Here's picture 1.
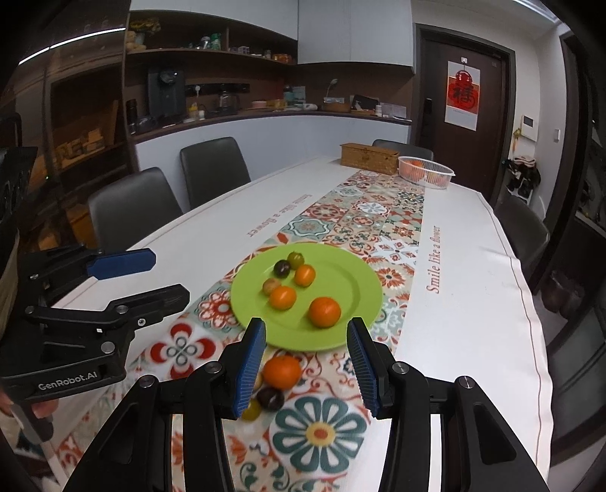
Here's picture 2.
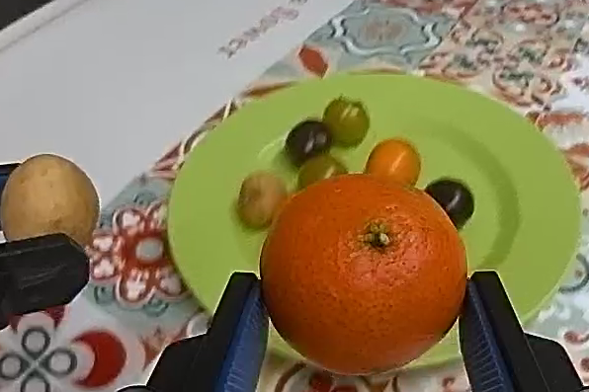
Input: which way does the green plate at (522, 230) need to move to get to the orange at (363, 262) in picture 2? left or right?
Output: left
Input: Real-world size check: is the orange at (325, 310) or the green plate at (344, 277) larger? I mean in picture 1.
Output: green plate
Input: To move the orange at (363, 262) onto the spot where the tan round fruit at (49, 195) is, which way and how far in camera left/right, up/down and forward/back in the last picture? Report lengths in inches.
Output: left: 3.0, up: 0.3, forward: 1.2
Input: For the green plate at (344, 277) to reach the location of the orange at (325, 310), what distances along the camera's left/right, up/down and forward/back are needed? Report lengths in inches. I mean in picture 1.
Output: left: 1.5, down: 1.3, back: 3.7
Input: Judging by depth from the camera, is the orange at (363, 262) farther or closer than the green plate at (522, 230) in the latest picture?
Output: closer
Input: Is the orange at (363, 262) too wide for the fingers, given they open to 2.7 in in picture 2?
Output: No
